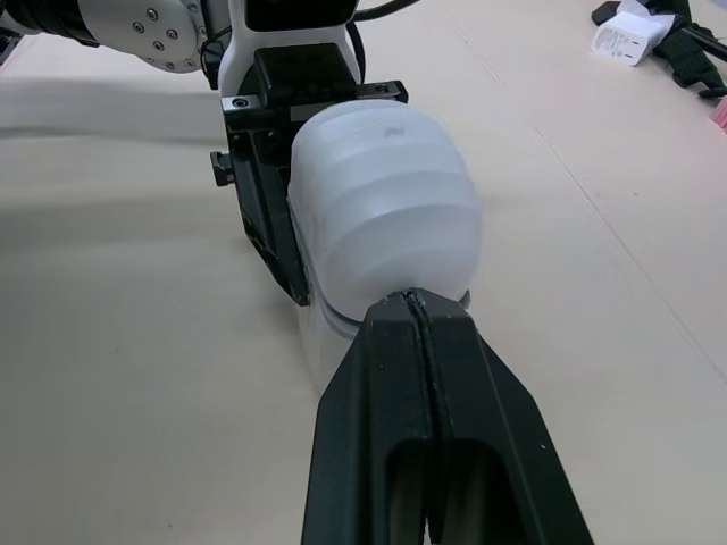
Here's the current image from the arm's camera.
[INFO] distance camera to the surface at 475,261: 103 millimetres
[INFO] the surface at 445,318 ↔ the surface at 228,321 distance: 140 millimetres
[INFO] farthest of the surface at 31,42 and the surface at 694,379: the surface at 31,42
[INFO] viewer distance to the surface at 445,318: 73 millimetres
